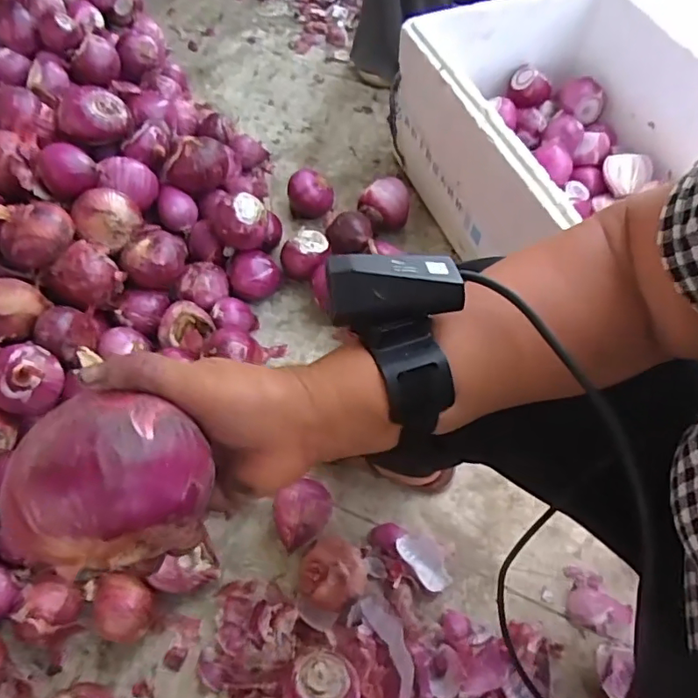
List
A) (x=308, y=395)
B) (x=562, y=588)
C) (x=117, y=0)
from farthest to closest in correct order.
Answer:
(x=117, y=0)
(x=562, y=588)
(x=308, y=395)

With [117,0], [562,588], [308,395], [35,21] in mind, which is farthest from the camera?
[117,0]

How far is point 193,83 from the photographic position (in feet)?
3.87

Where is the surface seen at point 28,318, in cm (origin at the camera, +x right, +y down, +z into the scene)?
(-44.3, -4.2, 74.9)

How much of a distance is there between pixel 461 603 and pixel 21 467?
2.097 ft

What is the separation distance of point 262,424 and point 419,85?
0.82 metres

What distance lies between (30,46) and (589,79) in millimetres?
1012

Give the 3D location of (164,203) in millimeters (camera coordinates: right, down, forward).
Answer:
(-308, -242, 906)

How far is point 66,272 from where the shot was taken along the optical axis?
769 millimetres

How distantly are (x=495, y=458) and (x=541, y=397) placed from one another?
12.1 centimetres

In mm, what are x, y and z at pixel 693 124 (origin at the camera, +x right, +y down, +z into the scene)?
(578, -376, 911)

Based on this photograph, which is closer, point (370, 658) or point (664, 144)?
point (370, 658)

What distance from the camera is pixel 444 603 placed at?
706 mm

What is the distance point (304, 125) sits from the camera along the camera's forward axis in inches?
45.78

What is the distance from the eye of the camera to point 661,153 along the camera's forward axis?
40.01 inches

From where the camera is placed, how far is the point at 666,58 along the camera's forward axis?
0.89 m

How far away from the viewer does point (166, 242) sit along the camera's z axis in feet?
2.75

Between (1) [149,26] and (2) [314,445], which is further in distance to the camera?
(1) [149,26]

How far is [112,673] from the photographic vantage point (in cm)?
65.1

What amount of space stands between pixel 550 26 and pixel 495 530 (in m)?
0.86

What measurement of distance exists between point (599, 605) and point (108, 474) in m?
0.71

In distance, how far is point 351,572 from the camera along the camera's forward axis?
66.8cm
